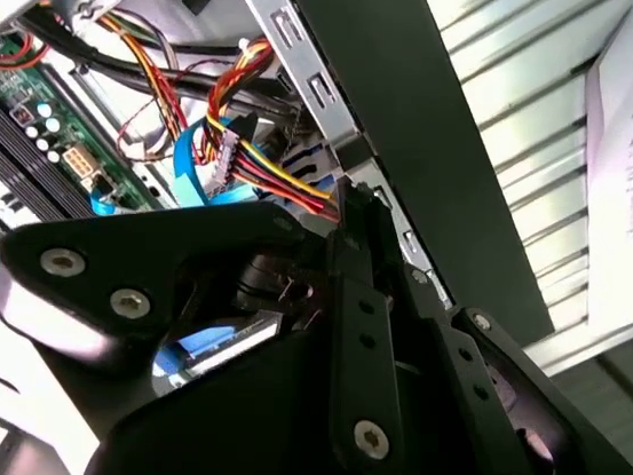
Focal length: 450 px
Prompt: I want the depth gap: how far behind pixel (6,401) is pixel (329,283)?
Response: Roughly 0.024 metres.

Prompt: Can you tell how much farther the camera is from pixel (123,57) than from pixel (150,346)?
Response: Roughly 0.205 metres.

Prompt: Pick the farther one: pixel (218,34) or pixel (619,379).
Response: Pixel (619,379).

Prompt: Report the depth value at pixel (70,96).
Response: Roughly 0.293 metres.

